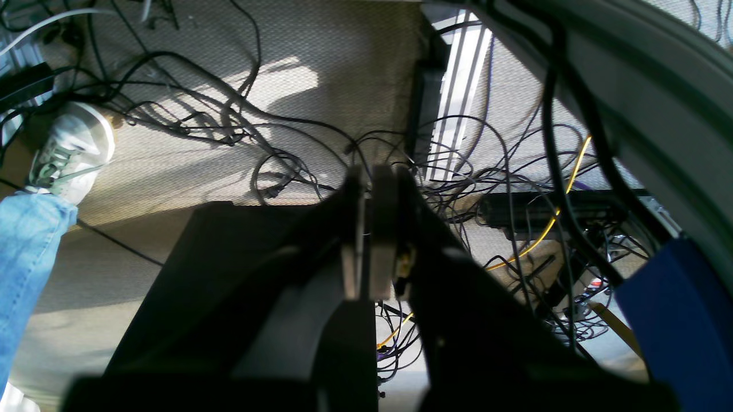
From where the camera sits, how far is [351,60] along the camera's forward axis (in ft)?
2.06

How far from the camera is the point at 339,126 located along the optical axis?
72.1 cm

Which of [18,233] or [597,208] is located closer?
[18,233]

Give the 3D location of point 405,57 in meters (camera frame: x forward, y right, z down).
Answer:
(0.621, 0.065, -0.304)

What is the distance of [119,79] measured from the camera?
65.6cm

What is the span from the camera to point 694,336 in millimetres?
132

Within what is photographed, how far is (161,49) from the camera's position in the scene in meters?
0.61

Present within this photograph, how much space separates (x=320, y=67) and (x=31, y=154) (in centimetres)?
73.7

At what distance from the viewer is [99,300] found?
1128mm

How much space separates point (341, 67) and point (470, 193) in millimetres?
476

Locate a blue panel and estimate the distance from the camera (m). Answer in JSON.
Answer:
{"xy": [682, 320], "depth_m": 0.136}

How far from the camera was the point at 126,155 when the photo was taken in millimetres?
764

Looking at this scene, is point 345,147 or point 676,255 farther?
point 345,147

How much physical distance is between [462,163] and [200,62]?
634mm

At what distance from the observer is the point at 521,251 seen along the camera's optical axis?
0.99 meters

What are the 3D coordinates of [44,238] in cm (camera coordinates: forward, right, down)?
(62.2, -67.0, 5.9)

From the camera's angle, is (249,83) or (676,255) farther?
(249,83)

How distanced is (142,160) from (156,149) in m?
0.06
